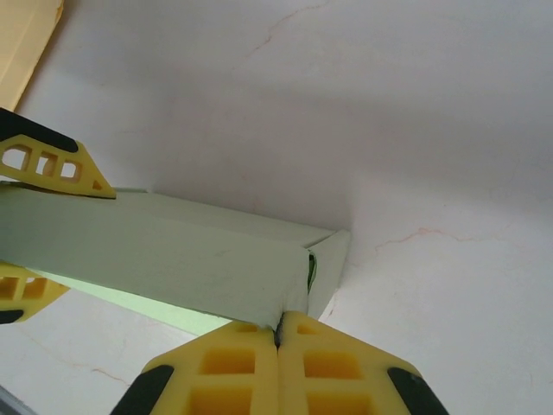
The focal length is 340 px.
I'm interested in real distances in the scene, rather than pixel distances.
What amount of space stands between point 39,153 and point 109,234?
7.0 centimetres

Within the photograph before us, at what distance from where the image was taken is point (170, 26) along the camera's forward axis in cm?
25.9

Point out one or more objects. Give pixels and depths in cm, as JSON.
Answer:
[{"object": "box", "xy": [164, 249], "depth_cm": 10.2}]

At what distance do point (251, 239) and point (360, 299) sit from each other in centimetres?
13.4

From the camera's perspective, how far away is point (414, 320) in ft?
0.664

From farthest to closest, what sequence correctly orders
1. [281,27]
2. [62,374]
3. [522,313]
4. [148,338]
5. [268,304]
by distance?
[62,374] → [148,338] → [281,27] → [522,313] → [268,304]

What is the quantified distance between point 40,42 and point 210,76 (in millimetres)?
167

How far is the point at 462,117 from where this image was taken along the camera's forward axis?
0.650 ft

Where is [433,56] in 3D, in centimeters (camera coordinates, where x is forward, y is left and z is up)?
(20.4, -9.6, 9.1)

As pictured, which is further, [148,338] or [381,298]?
[148,338]

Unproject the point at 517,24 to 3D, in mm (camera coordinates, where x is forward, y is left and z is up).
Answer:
(192, -138, 104)

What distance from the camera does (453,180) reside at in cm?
19.9

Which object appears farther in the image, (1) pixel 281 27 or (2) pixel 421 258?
(1) pixel 281 27

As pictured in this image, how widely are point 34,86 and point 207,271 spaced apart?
31.0 centimetres

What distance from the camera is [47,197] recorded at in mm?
138

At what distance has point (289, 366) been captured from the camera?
6.4cm

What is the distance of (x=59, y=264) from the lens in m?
0.106

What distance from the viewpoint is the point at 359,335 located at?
21.1 cm
